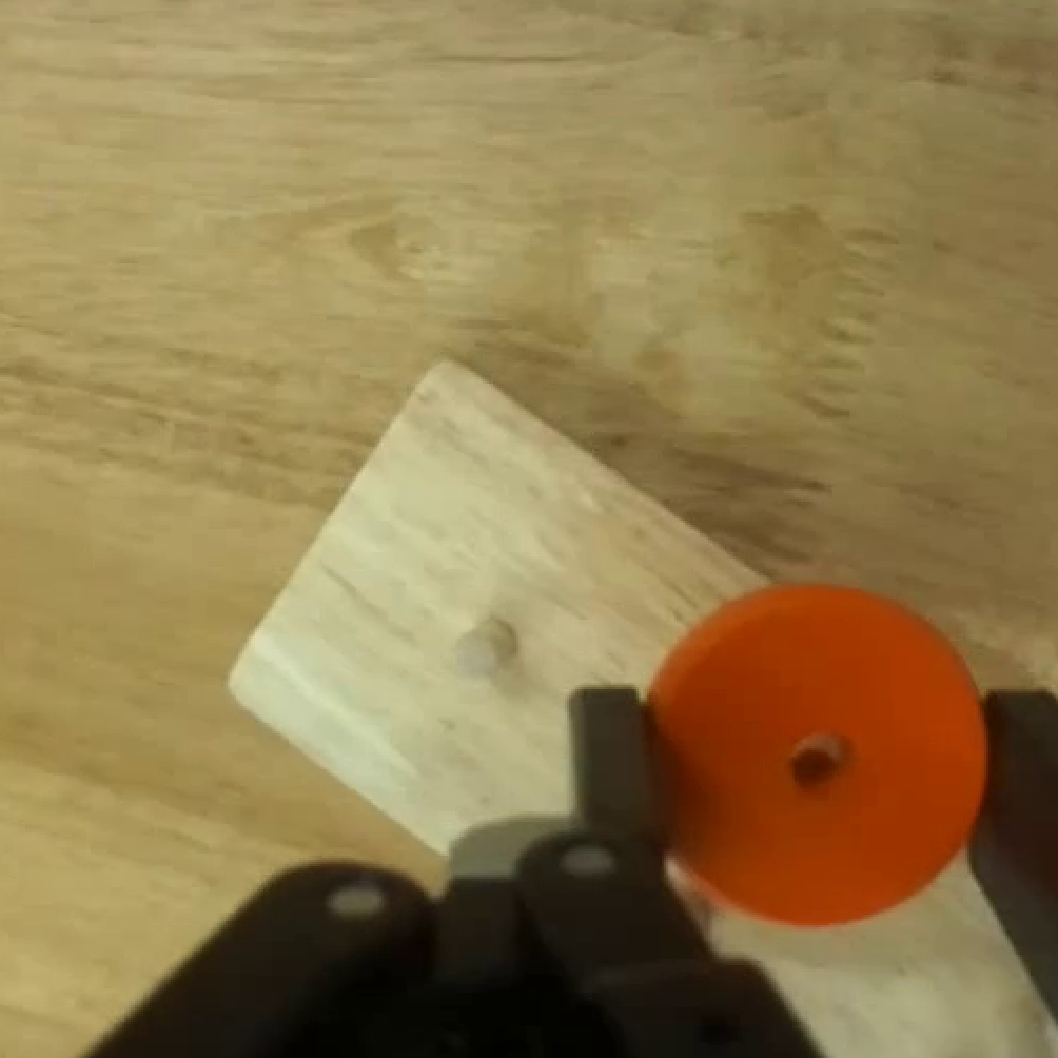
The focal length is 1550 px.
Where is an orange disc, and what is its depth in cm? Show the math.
Position in the image: (818, 827)
Edge pixels: (799, 584), (845, 925)
Size in the image = √((845 - 799)² + (925 - 584)²) = 344 px
Real size ≈ 3.7 cm
Distance = focal length × real size / size in the image = 1550 × 3.7 / 344 = 16.7 cm
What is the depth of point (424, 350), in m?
0.210
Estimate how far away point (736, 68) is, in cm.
20.0
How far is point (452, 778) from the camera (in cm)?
19.6
